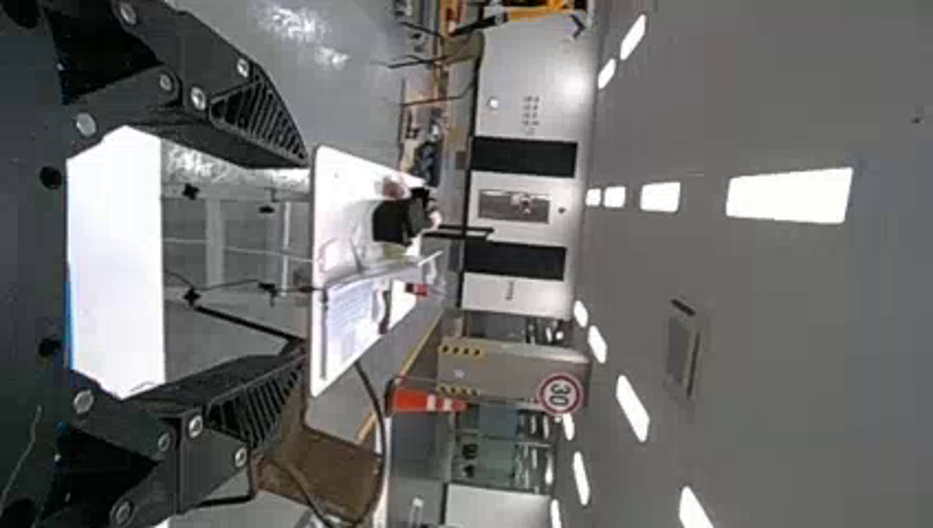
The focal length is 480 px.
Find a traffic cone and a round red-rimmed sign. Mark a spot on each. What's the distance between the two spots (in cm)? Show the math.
Traffic cone: pixel (412, 401), depth ≈ 487.5 cm
Round red-rimmed sign: pixel (562, 388), depth ≈ 510.7 cm
Gap across the image ≈ 157.8 cm
Depth gap = 510.7 - 487.5 = 23.2 cm
Distance = √(gap across the image² + depth gap²) = √(157.8² + 23.2²) = 159.5 cm
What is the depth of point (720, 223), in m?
3.55
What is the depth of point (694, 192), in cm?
410.1
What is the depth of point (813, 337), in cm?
241.7
